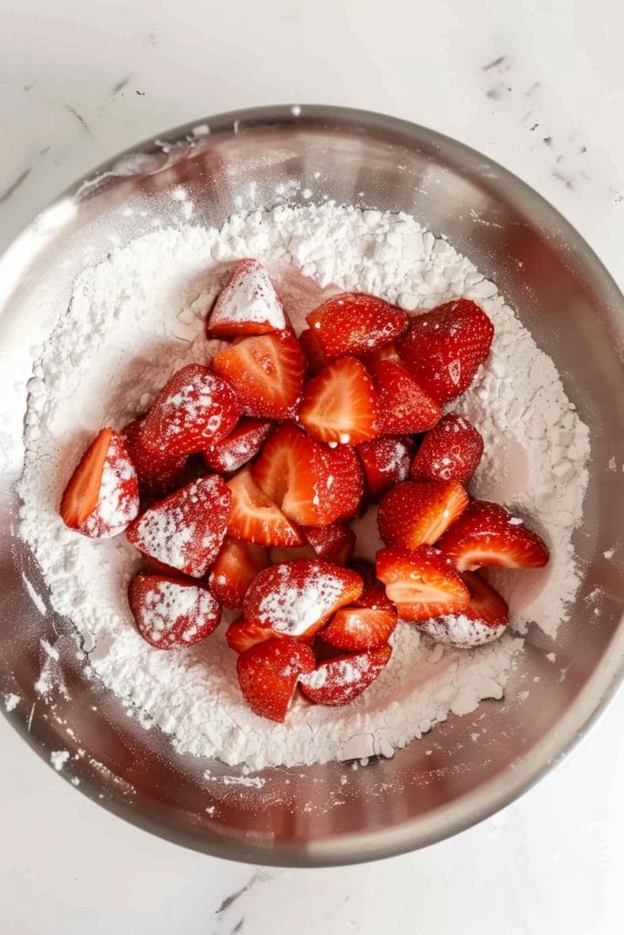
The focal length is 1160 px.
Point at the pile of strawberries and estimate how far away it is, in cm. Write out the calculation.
Position in the image: (301, 492)
Edge pixels: (132, 582), (469, 425)
Span in pixels = sqrt((469 - 132)**2 + (582 - 425)**2) = 372 px
Actual span ~ 10.4 cm
Depth = focal length * actual span / span in pixels = 1160 * 10.4 / 372 = 32.4 cm
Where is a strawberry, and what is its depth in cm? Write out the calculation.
Position in the image: (300, 595)
Edge pixels: (243, 610), (362, 582)
Span in pixels = sqrt((362 - 243)**2 + (610 - 582)**2) = 122 px
Actual span ~ 3.4 cm
Depth = focal length * actual span / span in pixels = 1160 * 3.4 / 122 = 32.3 cm
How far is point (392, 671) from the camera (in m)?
0.34
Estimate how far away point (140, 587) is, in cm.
32.8
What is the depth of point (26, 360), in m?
0.31
